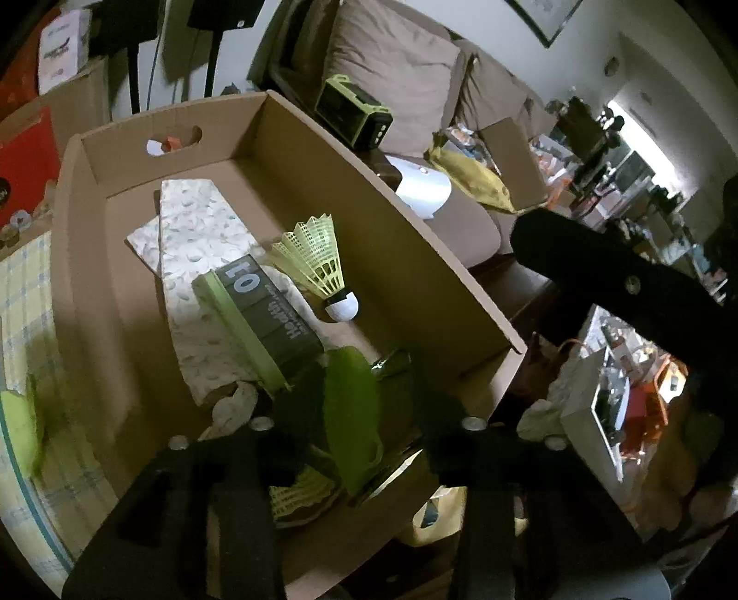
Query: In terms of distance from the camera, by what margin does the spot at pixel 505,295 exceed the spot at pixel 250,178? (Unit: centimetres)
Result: 109.2
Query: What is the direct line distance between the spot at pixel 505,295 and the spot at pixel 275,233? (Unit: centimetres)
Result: 138.8
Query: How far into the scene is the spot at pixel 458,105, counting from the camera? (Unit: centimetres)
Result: 98.1
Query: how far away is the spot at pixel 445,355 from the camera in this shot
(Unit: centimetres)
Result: 22.5
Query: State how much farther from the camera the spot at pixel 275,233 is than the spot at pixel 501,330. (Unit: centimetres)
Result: 8.1
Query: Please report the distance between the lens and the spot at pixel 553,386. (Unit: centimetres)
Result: 67.5
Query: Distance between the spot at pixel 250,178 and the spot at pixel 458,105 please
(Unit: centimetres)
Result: 111.5
